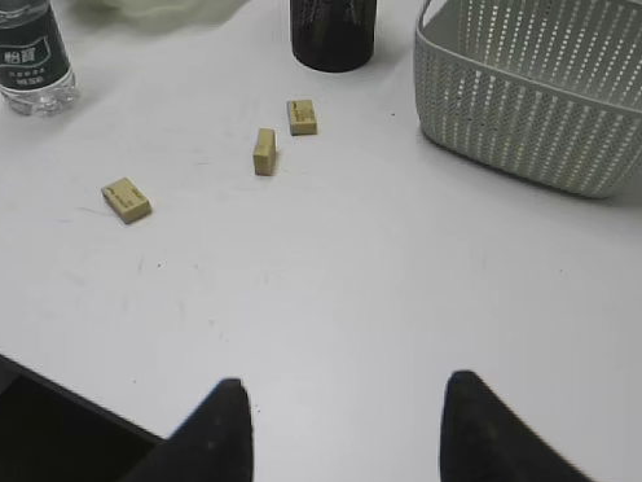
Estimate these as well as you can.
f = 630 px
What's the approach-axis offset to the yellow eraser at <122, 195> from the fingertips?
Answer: 0.346m
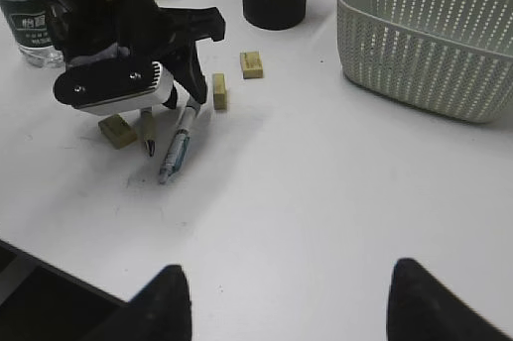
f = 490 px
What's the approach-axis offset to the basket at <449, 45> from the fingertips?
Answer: 0.334m
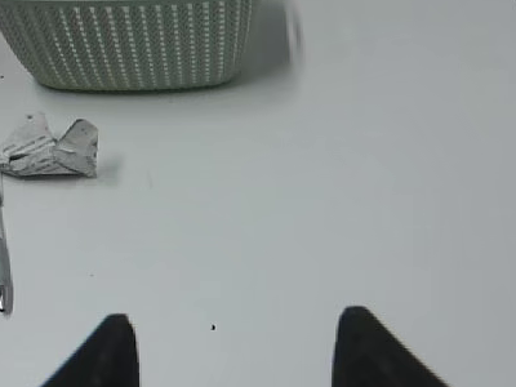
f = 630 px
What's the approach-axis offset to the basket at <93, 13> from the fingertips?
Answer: 0.357m
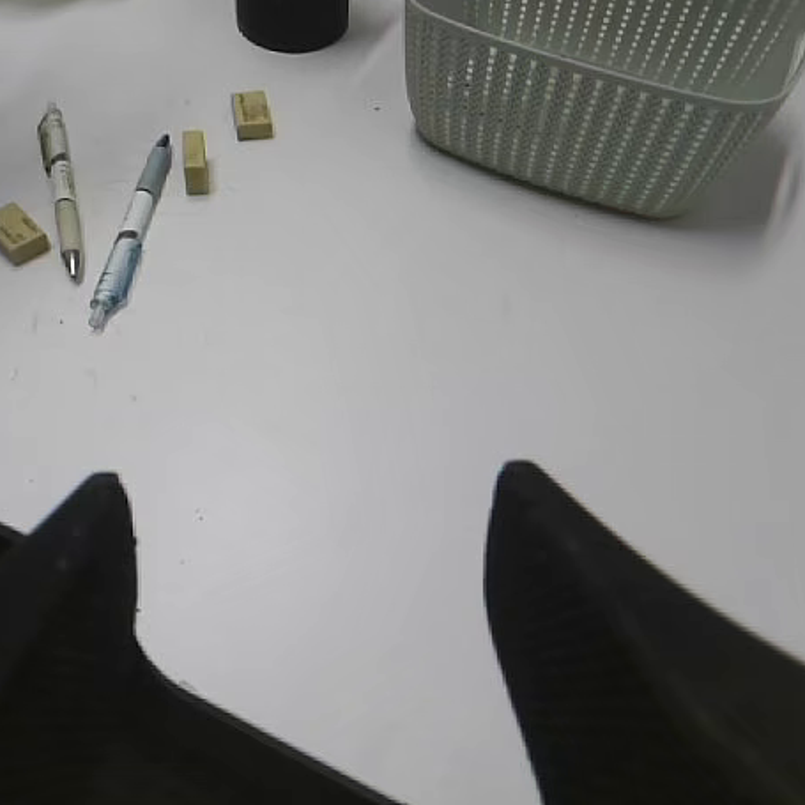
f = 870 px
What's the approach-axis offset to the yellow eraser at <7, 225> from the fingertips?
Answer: 0.345m
